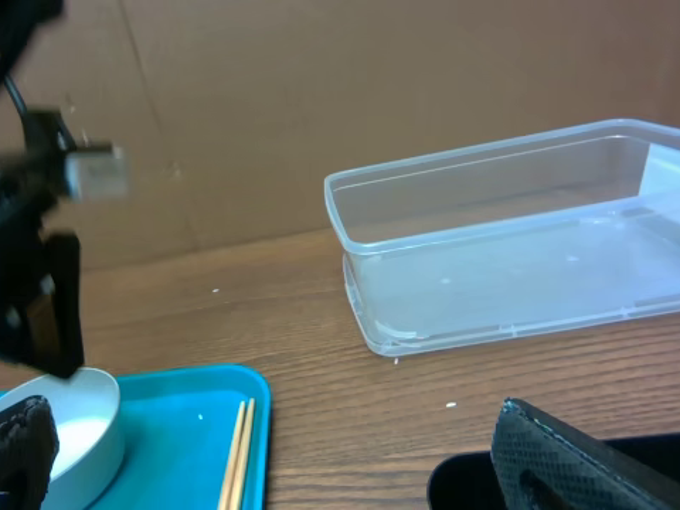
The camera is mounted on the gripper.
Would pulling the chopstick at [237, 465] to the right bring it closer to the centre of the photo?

Yes.

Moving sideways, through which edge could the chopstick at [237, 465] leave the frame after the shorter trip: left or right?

Left.

